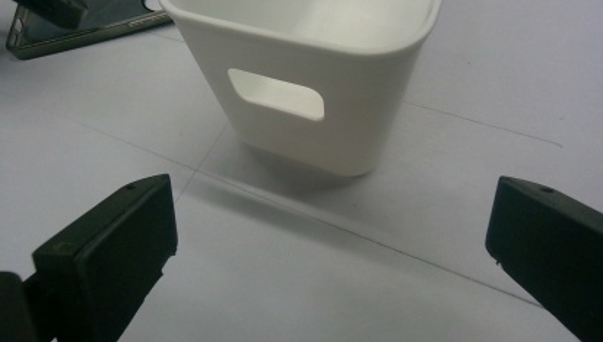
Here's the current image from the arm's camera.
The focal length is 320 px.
Operator: What is the distance between the surface at (66, 10) and the surface at (297, 307), measured point to point (centimetres)? Digits only.
Robot: 26.8
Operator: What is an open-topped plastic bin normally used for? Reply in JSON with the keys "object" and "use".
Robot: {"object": "open-topped plastic bin", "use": "holding or storing small items"}
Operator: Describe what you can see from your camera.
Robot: A white plastic container with a cut-out handle hole stands on a pale surface marked with thin lines, with two dark gripper fingers in the foreground and part of a dark-edged device at the top left.
Operator: what depth is the white bin at (313, 75) at
Report lengths in centimetres. Digits only.
Robot: 10.8
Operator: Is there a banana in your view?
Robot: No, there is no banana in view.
Operator: What is the distance between the camera and the surface at (37, 82) (centimetres)? Digits only.
Robot: 23.7
